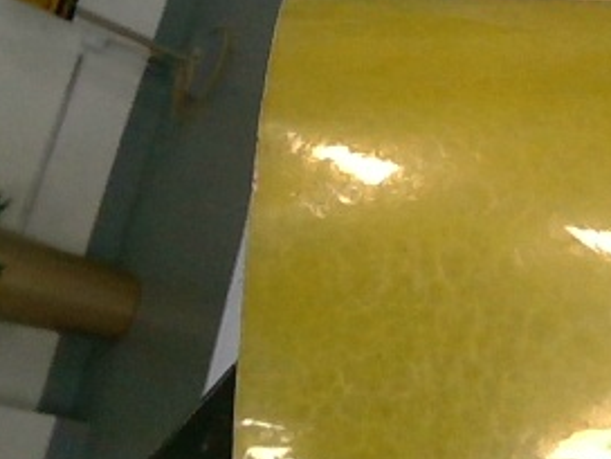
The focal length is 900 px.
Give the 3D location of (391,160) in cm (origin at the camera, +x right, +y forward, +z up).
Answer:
(0.7, 7.6, 0.6)

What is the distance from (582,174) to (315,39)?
0.028 metres

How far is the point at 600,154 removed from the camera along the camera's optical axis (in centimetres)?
7.5

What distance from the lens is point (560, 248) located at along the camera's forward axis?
0.071 meters

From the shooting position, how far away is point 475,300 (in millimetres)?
71

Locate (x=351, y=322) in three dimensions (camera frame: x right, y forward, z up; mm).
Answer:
(4, 71, -7)

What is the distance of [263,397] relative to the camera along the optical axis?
7.1cm

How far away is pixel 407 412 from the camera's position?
0.228 ft

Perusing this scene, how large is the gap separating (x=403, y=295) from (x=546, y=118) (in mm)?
21

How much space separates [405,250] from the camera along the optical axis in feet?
0.238

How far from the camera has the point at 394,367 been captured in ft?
0.231

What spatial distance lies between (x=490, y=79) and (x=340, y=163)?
0.054 feet

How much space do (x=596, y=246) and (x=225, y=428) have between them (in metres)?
0.034

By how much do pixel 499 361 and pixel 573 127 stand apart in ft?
0.072

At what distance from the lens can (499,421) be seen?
6.9 cm

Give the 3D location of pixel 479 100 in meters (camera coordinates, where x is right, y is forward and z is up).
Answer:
(0.016, 0.078, 0.012)

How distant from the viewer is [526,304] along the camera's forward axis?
0.070 metres
